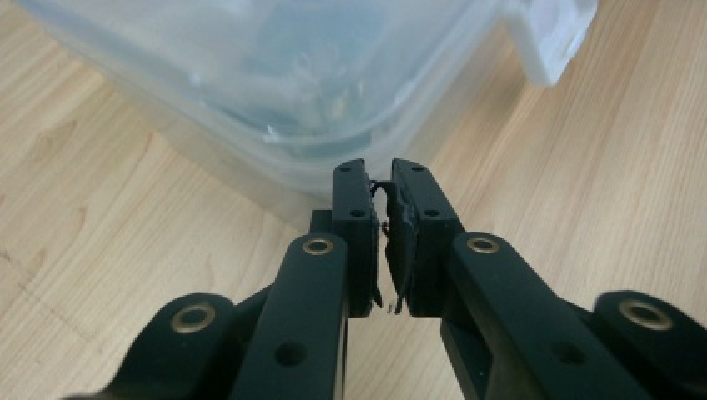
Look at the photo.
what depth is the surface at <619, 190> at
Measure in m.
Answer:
0.211 m
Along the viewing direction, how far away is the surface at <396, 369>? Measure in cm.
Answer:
18.0 cm
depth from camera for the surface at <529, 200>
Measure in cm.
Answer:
21.2 cm
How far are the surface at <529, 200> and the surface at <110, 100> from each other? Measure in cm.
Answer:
30.2 cm
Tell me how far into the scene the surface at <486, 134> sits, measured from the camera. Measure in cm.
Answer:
23.4 cm
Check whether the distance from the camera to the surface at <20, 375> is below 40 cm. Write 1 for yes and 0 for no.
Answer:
1
